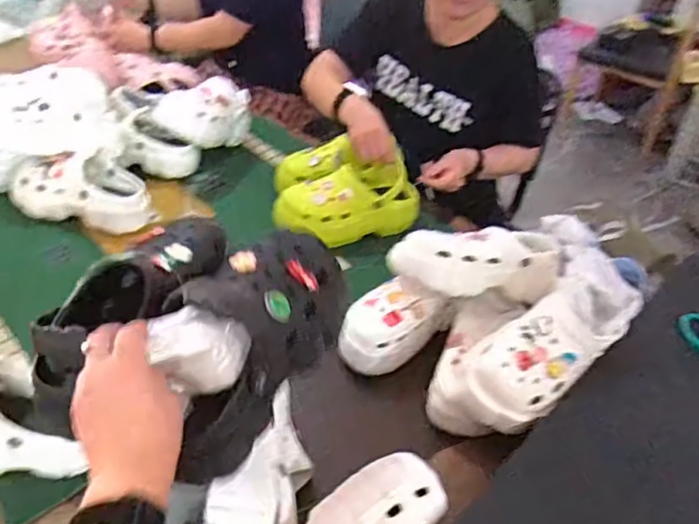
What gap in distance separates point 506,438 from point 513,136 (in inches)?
30.23

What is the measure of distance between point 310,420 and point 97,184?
579 mm

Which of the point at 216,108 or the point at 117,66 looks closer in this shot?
the point at 216,108

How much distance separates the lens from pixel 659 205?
2.456 m

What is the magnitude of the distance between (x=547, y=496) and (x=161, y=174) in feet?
2.945

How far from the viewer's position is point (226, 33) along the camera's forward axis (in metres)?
1.540

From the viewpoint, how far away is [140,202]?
110.6cm

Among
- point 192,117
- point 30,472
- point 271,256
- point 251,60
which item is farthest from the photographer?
point 251,60

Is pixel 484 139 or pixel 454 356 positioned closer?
pixel 454 356

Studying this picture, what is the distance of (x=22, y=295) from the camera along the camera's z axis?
98.0cm

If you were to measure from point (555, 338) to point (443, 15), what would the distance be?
0.693 metres

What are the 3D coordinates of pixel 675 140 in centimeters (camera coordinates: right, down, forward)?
(124.4, -46.5, 240.7)

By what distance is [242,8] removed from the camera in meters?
1.637

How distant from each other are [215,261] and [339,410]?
0.323 meters

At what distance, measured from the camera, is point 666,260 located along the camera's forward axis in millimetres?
1183

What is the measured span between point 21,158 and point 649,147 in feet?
7.557

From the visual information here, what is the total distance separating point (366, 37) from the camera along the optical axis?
1315 millimetres

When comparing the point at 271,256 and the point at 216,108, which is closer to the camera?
the point at 271,256

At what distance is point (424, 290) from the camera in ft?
2.858

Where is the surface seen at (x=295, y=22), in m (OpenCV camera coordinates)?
(-0.144, -0.642, 1.652)

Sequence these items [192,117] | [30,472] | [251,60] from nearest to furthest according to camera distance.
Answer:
[30,472] < [192,117] < [251,60]

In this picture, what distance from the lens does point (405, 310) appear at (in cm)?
88.3

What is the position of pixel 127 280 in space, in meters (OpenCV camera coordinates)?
(-0.233, 0.019, 0.640)
